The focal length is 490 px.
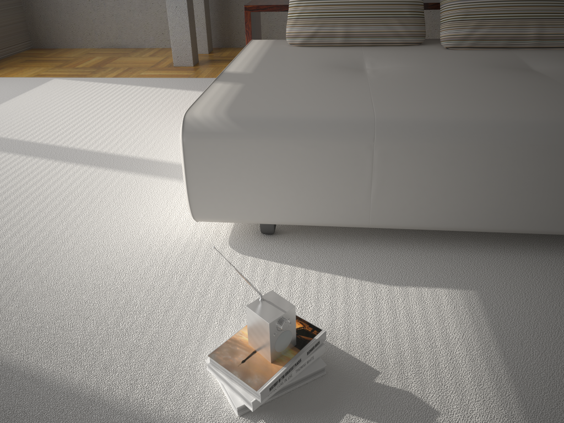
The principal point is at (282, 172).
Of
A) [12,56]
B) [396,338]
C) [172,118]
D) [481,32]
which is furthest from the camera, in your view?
[12,56]

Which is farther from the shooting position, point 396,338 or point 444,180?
point 444,180

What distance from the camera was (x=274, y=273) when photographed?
68.0 inches

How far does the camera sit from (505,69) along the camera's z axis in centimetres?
221

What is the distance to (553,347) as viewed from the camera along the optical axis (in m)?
1.38

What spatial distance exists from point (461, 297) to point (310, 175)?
64cm

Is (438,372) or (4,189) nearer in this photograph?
(438,372)

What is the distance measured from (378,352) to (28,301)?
3.76 ft

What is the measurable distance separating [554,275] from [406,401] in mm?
797

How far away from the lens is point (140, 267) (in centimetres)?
178

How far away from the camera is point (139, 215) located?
212cm

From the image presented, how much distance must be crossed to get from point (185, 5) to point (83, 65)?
1267 millimetres

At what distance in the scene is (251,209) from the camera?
1.81 m

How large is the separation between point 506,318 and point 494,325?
58mm

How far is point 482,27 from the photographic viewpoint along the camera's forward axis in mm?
2555

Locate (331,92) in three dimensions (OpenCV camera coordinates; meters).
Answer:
(0.20, -0.32, 1.92)

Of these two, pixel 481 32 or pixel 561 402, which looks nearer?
pixel 561 402

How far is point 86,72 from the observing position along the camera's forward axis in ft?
15.1

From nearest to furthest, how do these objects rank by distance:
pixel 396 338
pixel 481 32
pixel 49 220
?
pixel 396 338 → pixel 49 220 → pixel 481 32

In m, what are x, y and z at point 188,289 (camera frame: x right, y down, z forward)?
(-0.32, 0.40, 1.65)

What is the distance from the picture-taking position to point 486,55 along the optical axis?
2.47 m

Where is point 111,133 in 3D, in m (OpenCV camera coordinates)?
(-1.08, -0.25, 3.08)

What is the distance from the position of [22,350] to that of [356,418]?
0.97 m
